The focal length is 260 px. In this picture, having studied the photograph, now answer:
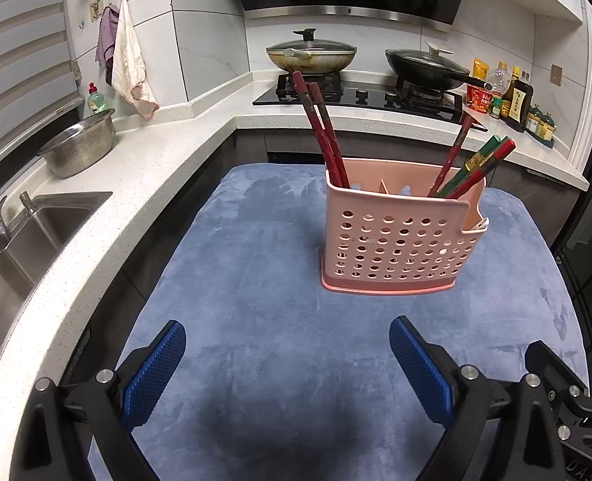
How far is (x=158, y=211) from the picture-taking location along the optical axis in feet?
1.31

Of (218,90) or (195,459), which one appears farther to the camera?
(218,90)

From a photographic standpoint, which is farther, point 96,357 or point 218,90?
point 218,90

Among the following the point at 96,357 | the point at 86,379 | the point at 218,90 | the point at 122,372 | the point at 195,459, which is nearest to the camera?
the point at 122,372

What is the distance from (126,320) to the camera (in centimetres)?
34.0

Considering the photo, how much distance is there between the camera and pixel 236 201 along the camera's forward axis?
444mm

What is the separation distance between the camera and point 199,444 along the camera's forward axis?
0.18 meters

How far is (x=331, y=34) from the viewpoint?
34.01 inches

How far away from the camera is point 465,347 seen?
241mm

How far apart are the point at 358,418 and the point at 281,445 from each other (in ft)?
0.26

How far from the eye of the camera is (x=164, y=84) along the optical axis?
0.59m

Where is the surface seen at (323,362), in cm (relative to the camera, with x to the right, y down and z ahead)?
(3.0, 12.7, 25.0)

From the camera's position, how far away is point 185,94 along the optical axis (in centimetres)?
61.8

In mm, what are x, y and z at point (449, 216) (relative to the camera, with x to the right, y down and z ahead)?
(145, -23, 213)

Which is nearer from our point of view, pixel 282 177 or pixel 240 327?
pixel 240 327

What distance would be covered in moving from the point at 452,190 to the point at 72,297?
43.2 centimetres

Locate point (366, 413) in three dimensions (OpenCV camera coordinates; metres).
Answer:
(0.071, 0.169, 0.207)

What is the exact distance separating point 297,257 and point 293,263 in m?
0.01

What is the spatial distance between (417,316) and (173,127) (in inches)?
28.84

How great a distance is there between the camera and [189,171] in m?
0.48

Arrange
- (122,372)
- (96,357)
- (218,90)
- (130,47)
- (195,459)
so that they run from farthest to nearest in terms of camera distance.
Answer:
(218,90), (130,47), (96,357), (195,459), (122,372)

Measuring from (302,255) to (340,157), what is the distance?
154 millimetres

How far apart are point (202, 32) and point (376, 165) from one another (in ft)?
2.57
